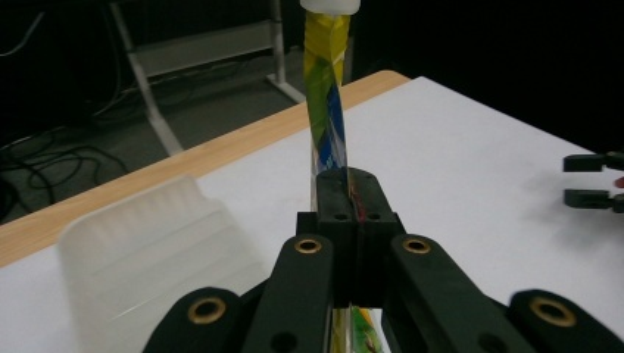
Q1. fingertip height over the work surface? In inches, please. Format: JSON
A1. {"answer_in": 9.3}

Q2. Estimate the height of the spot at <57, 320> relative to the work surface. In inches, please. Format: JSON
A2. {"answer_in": 0.0}

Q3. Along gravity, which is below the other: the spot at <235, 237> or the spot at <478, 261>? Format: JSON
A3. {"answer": "spot at <478, 261>"}

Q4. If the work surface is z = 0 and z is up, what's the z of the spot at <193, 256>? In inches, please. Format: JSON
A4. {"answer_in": 2.4}

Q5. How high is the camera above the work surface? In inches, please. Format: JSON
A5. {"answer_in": 12.6}

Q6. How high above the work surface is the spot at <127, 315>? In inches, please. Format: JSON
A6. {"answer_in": 2.3}

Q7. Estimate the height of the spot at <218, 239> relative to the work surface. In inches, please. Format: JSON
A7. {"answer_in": 2.4}

